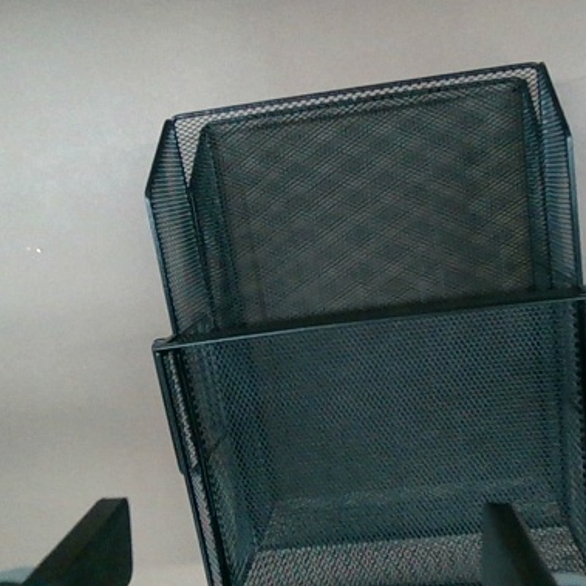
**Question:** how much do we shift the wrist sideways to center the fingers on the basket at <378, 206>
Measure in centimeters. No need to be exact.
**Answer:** right by 3

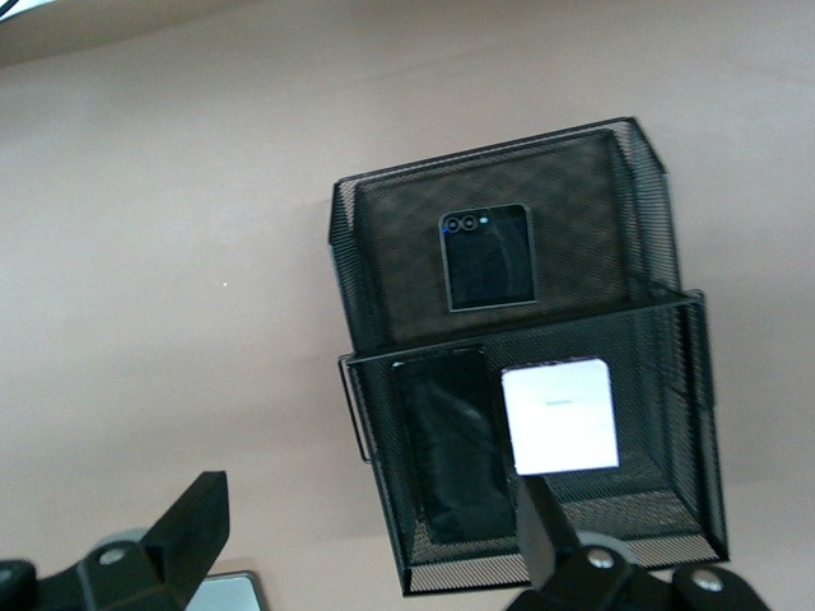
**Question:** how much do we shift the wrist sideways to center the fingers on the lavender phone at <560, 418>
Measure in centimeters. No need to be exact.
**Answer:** right by 12

